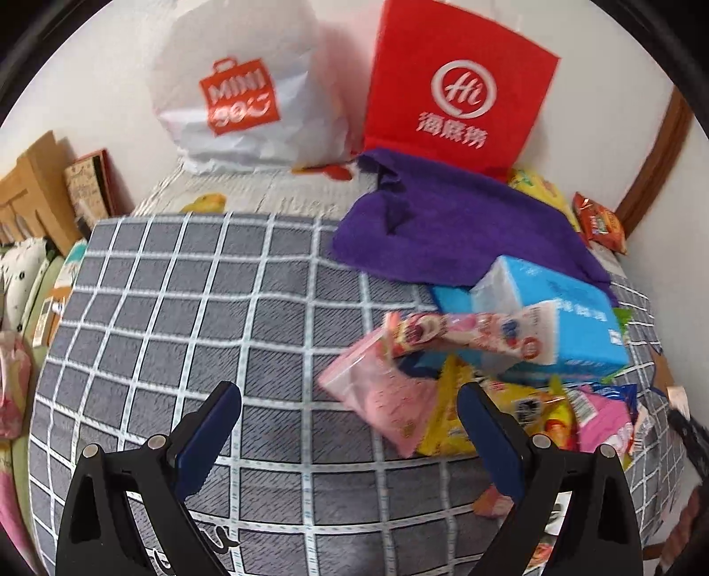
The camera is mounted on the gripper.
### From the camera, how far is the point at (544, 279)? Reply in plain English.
About 17.3 cm from the camera.

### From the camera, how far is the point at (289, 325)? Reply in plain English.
It's roughly 18.7 cm from the lens.

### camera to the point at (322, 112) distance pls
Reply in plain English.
Looks like 26.6 cm.

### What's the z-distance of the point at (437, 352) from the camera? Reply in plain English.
18.3 cm or so.

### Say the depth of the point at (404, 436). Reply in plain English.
Roughly 14.3 cm from the viewpoint.

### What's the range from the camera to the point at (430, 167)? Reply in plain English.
It's about 32.7 cm away.

